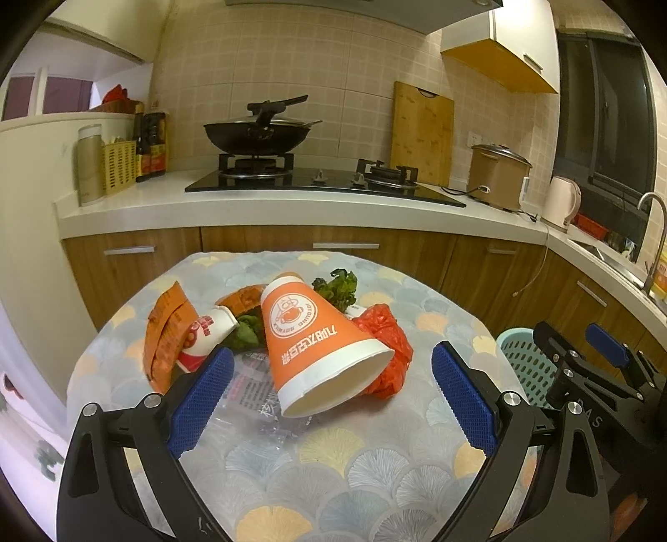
The Euclidean distance from the patterned table at <334, 467> to the kitchen counter at <266, 209> measures 42 centimetres.
Of the patterned table at <334, 467> and the cutting board at <421, 134>, the one in front from the camera's view is the patterned table.
Of the wok at <259, 134> and the big orange paper cup at <313, 341>, the camera is farther from the wok.
The range from the camera to the rice cooker at <496, 174> is 78 centimetres.
Seen from the camera, the kitchen counter at <266, 209> lies at a depth of 46 centimetres.
Looking through the camera, the orange wrapper at <167, 329> is about 20 centimetres away.
Taking depth into account, the cutting board at <421, 134> and the orange wrapper at <167, 329> are 114 centimetres apart.
In camera coordinates, pixel <200, 270> has a depth of 39 centimetres.
